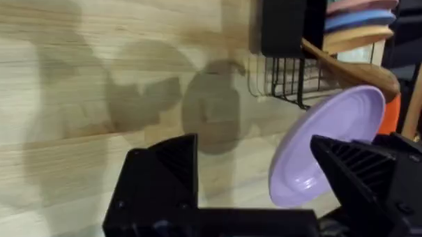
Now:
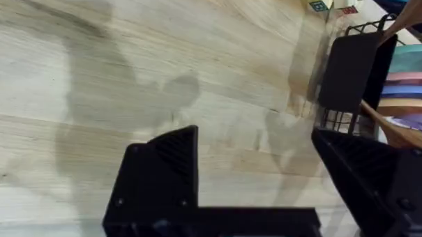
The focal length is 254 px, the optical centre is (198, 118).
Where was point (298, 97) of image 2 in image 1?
[240, 51]
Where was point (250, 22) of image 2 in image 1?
out of view
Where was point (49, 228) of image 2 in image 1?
out of view
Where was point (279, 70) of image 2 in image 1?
[208, 26]
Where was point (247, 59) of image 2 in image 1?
[163, 21]
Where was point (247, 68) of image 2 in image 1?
[167, 32]
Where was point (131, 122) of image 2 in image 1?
[28, 132]
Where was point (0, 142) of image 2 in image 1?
out of view
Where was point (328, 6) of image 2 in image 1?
out of view
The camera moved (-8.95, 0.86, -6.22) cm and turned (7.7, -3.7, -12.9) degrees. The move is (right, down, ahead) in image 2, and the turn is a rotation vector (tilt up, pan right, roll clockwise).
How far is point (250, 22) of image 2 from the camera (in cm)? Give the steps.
Match in image 1: out of view, so can't triangulate
Estimated depth ≈ 46.1 cm
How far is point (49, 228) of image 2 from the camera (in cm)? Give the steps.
Match in image 1: out of view, so can't triangulate
Estimated depth ≈ 35.4 cm
